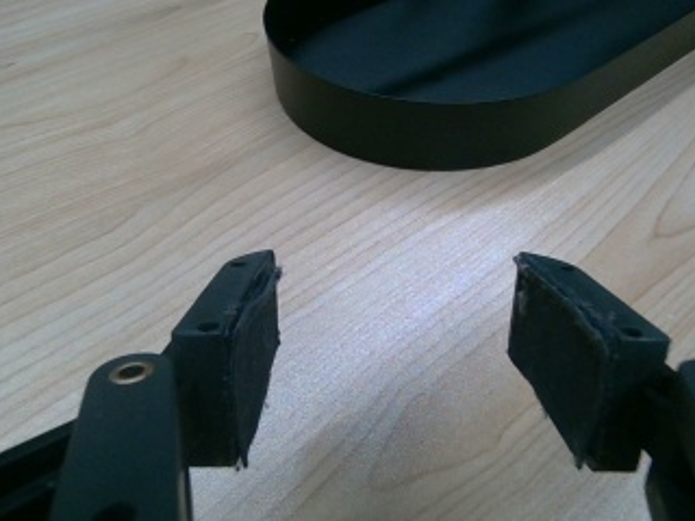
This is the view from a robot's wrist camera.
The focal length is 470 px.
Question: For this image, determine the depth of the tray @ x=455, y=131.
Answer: 17.1 cm

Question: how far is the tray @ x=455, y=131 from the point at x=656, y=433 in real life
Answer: 12.7 cm

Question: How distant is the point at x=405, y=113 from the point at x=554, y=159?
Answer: 6.7 cm

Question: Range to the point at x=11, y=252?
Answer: 16.8 cm

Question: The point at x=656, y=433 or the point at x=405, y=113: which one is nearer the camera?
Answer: The point at x=656, y=433

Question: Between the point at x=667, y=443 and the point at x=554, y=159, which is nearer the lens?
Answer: The point at x=667, y=443

